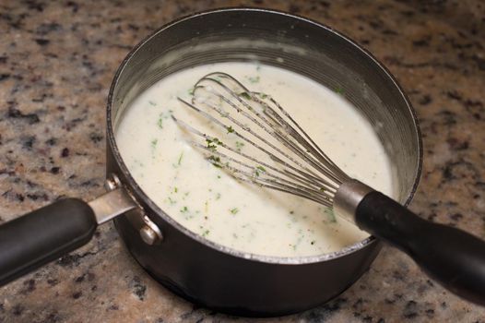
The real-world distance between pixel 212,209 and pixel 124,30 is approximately 19.1 cm.
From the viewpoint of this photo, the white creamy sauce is 64.6 cm away.
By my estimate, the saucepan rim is 56.2 cm from the camera.
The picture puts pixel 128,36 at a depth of 76.7 cm.
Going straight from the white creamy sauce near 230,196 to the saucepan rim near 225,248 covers 8.7 cm.
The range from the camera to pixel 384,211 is 57.1 cm.
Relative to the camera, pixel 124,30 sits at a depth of 77.0 cm.
